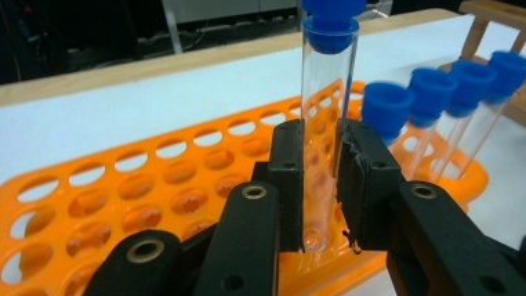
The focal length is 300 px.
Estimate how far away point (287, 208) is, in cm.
8.2
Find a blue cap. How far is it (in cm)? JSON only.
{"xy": [387, 103], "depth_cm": 9.5}
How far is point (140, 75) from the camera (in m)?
0.382
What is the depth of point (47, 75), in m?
1.272
